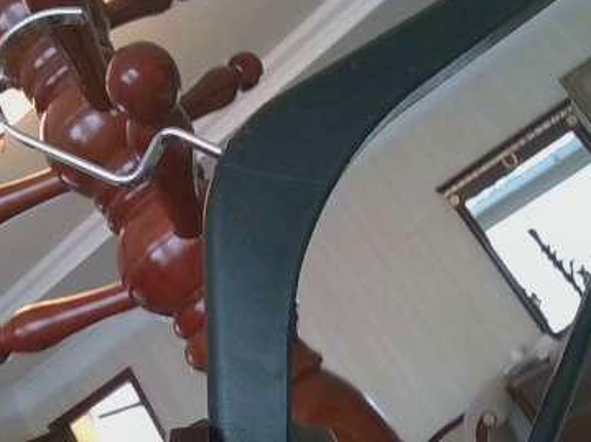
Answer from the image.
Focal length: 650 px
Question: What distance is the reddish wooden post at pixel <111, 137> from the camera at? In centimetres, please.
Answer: around 36.2 cm

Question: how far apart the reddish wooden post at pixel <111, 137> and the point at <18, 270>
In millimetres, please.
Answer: around 3212 mm

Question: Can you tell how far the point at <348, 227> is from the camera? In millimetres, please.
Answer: around 3820 mm

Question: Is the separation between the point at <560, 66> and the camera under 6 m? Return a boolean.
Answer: true

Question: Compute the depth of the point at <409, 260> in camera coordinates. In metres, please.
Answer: around 3.682 m

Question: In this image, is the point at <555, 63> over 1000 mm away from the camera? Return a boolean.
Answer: true

